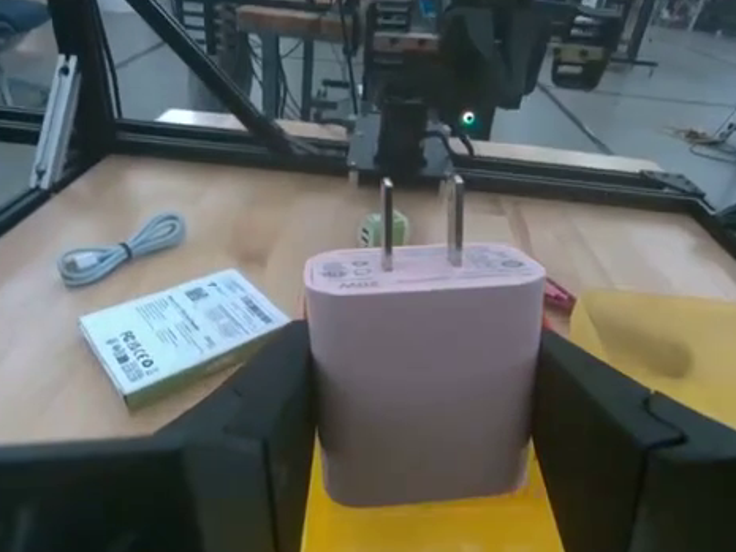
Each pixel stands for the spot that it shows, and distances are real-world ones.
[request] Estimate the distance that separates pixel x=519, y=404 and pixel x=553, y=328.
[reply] 0.342 m
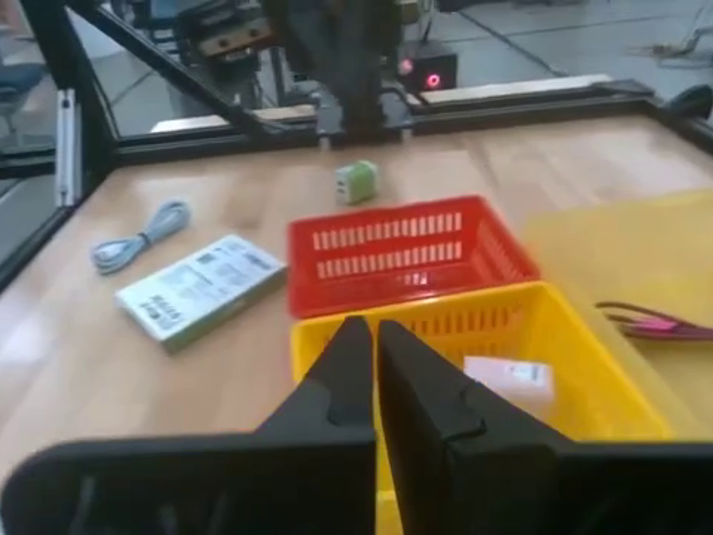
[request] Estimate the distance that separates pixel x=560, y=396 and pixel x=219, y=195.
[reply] 0.424 m
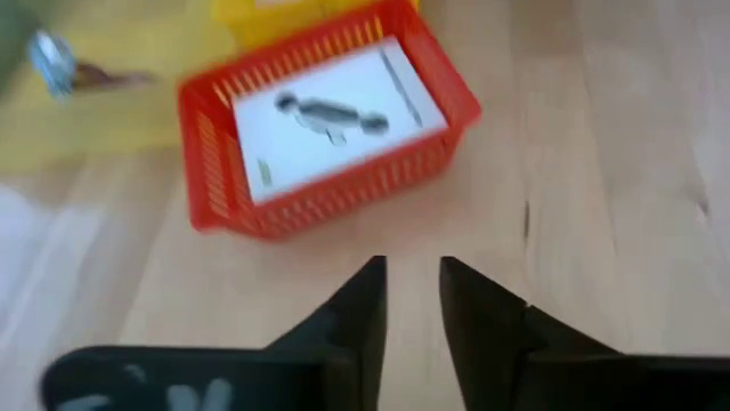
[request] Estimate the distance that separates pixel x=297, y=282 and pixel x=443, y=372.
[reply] 0.094 m
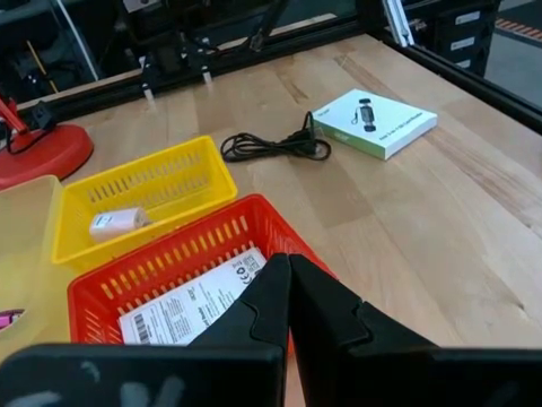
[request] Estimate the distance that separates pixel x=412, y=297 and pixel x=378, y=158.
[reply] 0.168 m
